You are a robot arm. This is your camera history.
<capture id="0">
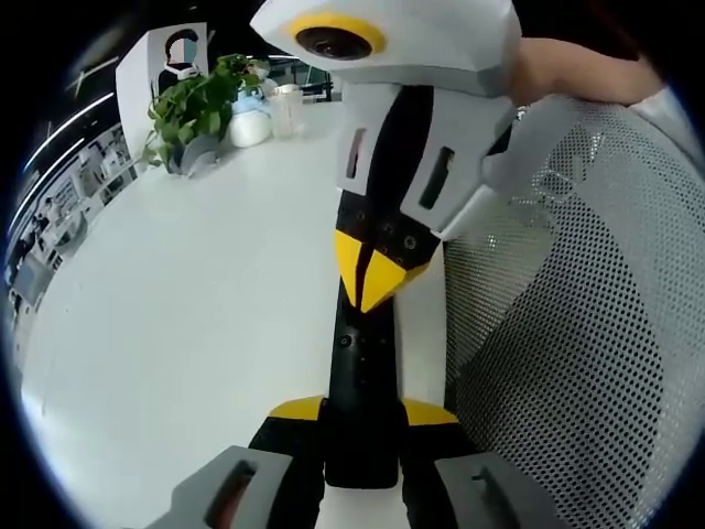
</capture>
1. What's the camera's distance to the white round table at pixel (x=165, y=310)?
17 centimeters
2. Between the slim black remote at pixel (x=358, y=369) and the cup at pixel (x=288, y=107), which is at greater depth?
the cup
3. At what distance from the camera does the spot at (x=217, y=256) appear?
21 centimeters
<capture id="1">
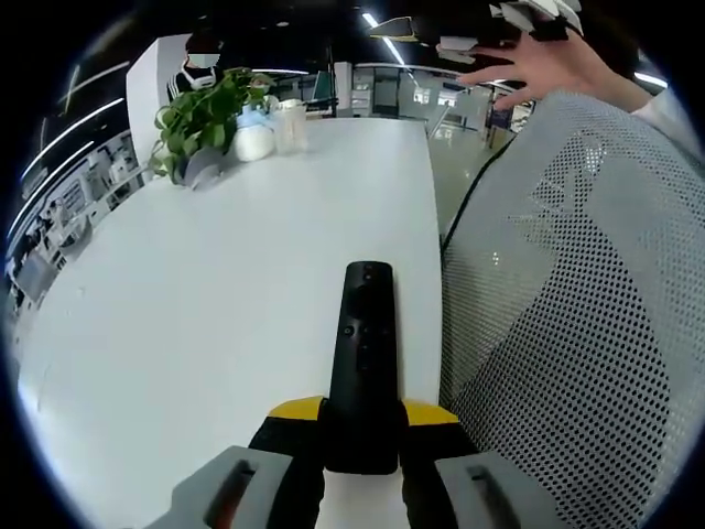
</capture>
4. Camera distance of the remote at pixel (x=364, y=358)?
12 centimeters
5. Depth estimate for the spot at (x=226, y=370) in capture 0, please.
14 centimeters
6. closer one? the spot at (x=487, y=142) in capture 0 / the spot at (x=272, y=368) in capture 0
the spot at (x=487, y=142) in capture 0
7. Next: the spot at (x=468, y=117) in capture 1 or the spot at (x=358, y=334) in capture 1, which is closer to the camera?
the spot at (x=358, y=334) in capture 1
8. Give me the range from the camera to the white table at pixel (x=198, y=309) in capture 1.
18 centimeters
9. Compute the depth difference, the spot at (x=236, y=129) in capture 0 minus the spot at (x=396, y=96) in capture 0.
33 centimeters
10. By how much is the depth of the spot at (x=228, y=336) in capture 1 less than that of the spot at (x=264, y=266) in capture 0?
4 centimeters
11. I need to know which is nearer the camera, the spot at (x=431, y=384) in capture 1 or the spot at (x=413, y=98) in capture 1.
the spot at (x=431, y=384) in capture 1
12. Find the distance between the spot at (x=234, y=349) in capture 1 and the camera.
15 centimeters
